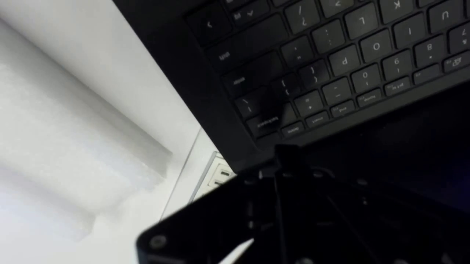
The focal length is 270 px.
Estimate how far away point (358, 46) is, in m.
0.16
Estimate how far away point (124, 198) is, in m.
0.23
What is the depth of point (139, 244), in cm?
8.1
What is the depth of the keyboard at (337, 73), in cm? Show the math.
Real size ~ 14.6 cm
Edges: (217, 73), (447, 73)
Size in the image = 447 - 217 = 230 px
Distance from the camera = focal length * real size / size in the image = 270 * 14.6 / 230 = 17.1 cm
